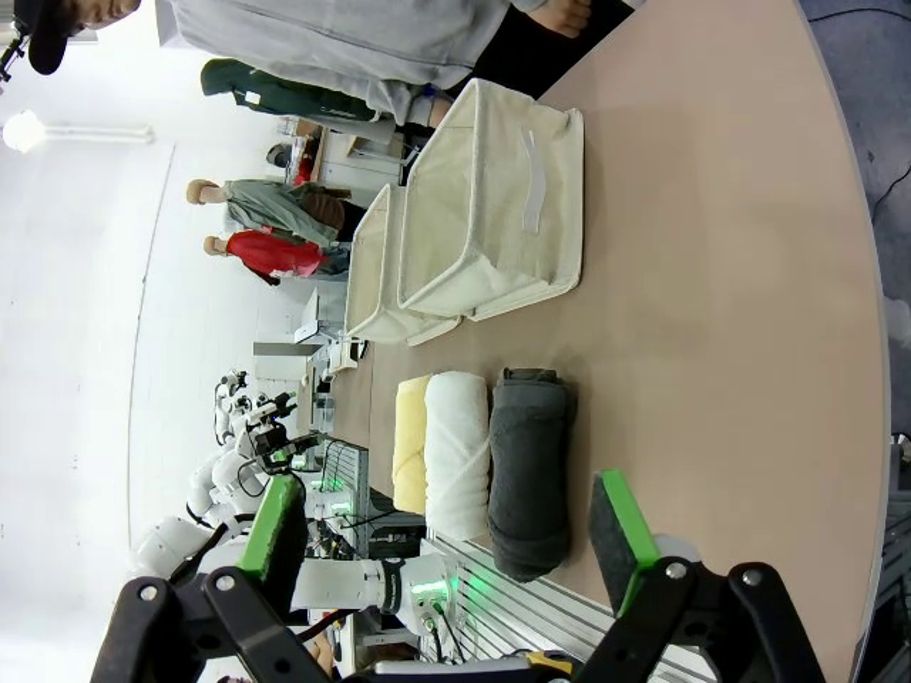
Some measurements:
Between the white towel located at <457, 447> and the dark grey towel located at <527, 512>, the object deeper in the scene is the white towel.
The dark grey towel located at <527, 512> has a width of 72mm.
